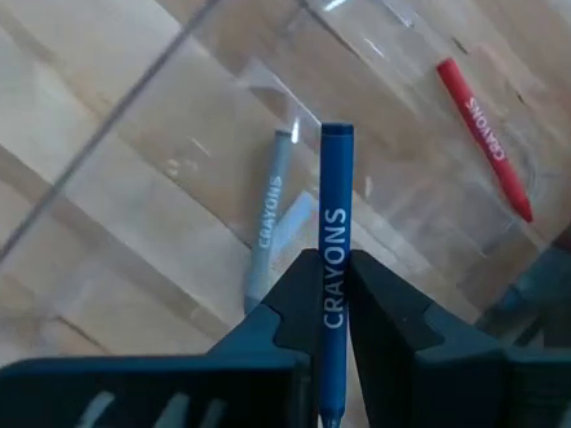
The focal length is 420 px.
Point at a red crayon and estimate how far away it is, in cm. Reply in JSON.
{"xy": [467, 104], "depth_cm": 18.9}
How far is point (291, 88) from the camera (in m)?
0.186
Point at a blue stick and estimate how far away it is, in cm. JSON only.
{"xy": [337, 132], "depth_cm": 9.5}
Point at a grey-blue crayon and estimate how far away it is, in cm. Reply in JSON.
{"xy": [257, 285], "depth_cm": 20.0}
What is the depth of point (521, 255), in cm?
21.6
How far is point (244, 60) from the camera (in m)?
0.182
